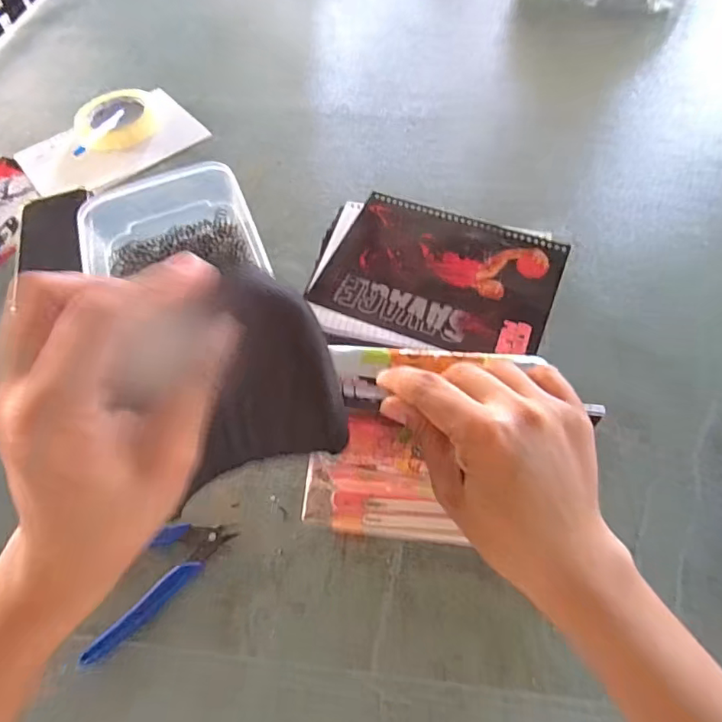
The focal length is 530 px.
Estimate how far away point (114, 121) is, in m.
0.702
